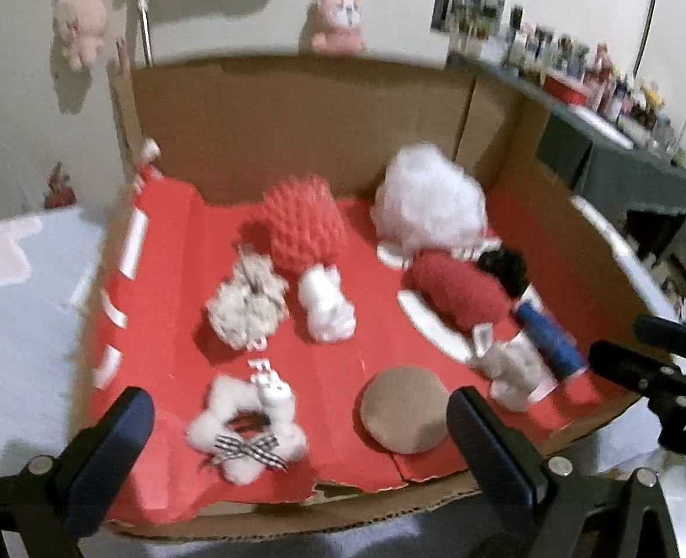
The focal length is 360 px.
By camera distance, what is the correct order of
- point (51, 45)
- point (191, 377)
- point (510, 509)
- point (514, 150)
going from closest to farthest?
point (510, 509)
point (191, 377)
point (514, 150)
point (51, 45)

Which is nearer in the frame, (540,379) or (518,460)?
(518,460)

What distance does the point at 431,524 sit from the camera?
15.8cm

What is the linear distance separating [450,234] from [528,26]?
53.77 inches

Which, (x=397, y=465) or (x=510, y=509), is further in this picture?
(x=397, y=465)

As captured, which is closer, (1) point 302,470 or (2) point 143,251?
(1) point 302,470

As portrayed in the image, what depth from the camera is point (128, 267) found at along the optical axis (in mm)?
194

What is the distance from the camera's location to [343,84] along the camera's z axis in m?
0.254

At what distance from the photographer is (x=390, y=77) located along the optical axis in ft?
0.846

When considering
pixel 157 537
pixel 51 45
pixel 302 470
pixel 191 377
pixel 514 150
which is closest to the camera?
pixel 157 537

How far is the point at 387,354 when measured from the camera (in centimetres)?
22.5

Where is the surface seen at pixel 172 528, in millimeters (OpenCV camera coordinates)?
(-71, 110, 116)

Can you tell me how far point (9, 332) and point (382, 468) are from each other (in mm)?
276

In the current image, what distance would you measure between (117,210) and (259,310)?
0.111 metres

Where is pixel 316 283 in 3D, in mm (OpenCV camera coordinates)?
(-16, 3, 226)

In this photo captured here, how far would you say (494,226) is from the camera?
35.0 cm

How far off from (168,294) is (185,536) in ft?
0.475

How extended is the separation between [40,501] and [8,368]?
0.681 ft

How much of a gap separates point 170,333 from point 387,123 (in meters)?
0.238

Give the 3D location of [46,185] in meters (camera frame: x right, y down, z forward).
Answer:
(-1.081, -0.362, 0.963)

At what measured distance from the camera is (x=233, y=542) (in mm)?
136

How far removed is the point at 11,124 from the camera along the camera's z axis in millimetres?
745

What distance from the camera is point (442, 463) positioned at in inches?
6.83
